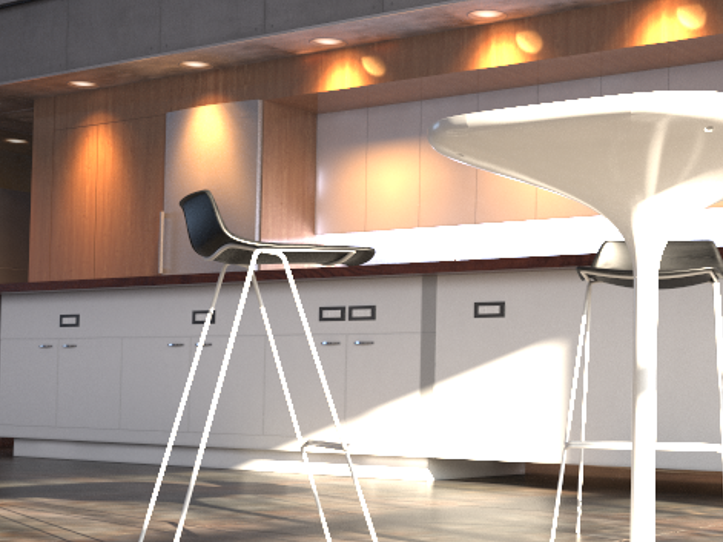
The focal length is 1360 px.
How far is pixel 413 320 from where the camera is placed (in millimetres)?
6093

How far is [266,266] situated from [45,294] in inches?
88.5

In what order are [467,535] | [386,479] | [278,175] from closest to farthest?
[467,535]
[386,479]
[278,175]

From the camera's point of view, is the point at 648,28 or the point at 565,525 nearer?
the point at 565,525

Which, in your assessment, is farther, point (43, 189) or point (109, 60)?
point (43, 189)

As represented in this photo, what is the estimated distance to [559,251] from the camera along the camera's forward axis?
9028 millimetres

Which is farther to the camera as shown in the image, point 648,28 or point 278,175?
point 278,175

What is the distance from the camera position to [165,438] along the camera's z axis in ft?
23.2

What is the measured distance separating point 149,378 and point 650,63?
140 inches

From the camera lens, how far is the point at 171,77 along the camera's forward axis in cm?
1046

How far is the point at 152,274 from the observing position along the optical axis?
34.2ft

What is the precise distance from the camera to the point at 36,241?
37.2ft

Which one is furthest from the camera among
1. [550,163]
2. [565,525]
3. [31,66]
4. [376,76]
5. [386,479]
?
[31,66]

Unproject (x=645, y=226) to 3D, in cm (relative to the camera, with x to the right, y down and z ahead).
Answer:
(60, -9, 282)

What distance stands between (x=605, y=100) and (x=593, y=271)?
95cm

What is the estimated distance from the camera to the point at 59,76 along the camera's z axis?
34.8 feet

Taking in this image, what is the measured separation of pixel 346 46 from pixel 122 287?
9.37 ft

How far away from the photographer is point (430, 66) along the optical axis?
29.1 feet

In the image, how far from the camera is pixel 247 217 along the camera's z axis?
977cm

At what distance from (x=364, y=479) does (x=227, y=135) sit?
4403 mm

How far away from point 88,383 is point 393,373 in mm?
2096

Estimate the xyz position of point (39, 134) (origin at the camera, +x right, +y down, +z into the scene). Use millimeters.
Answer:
(-2565, -1088, 11423)

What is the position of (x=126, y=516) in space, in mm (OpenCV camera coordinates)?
(-709, 751, 4231)
